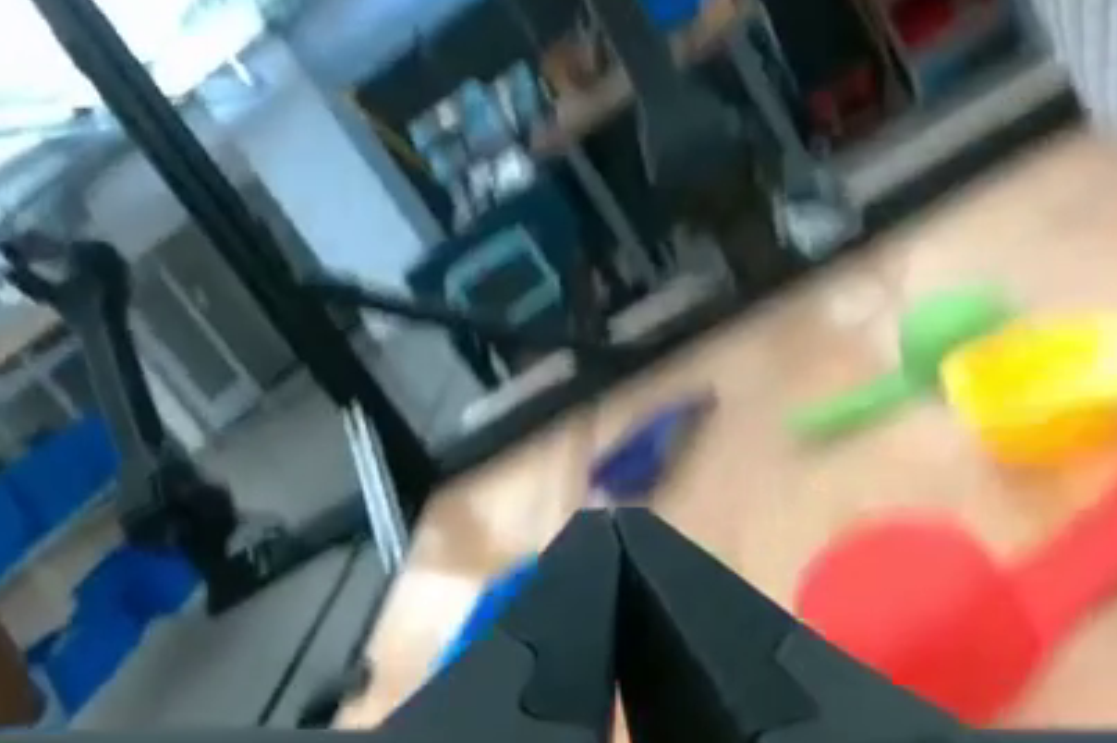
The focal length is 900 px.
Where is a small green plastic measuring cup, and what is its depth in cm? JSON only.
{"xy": [949, 317], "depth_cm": 45.9}
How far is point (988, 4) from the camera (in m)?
3.319
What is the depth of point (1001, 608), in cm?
28.7
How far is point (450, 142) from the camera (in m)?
3.030
